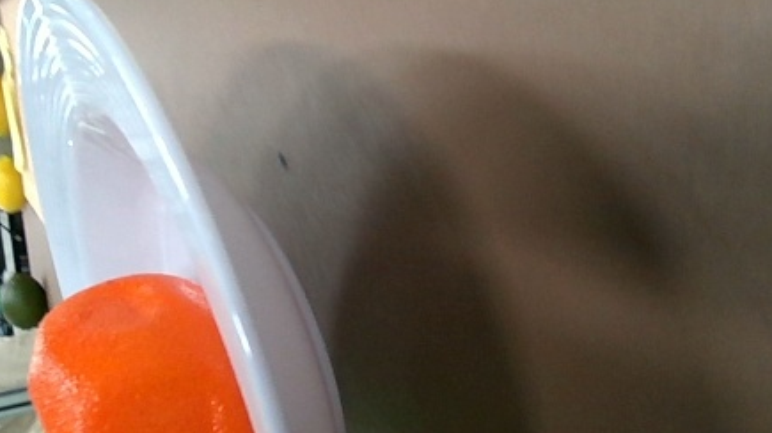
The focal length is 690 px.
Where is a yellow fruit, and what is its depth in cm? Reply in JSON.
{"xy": [4, 181], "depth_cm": 96.4}
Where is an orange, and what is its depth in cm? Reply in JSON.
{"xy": [135, 393], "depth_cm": 15.3}
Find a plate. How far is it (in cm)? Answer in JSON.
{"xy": [126, 203], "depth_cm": 23.1}
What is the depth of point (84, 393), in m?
0.154
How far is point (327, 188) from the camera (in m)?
0.206
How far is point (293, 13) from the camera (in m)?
0.211
